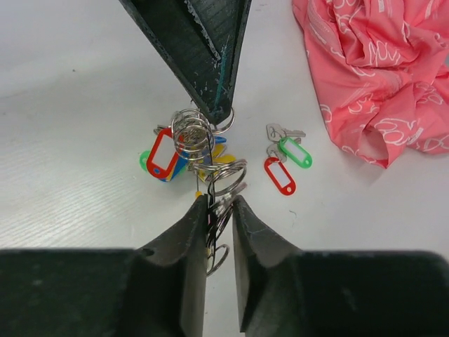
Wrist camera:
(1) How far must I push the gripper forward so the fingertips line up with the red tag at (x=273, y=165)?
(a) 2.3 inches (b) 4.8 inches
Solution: (b)
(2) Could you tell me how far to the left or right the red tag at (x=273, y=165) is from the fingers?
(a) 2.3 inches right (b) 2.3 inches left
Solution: (a)
